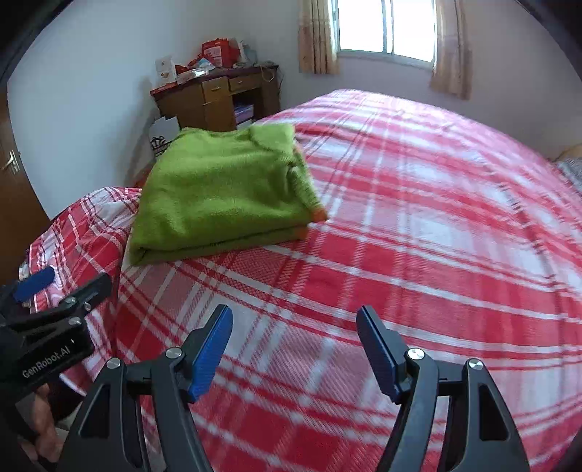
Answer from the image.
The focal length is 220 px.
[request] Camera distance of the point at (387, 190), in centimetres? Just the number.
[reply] 25.6
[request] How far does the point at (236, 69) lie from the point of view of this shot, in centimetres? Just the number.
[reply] 131.2
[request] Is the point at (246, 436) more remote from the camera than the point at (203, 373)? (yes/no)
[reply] yes
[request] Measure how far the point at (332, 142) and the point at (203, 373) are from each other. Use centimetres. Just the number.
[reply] 40.3
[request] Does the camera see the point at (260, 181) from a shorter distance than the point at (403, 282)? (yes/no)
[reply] no
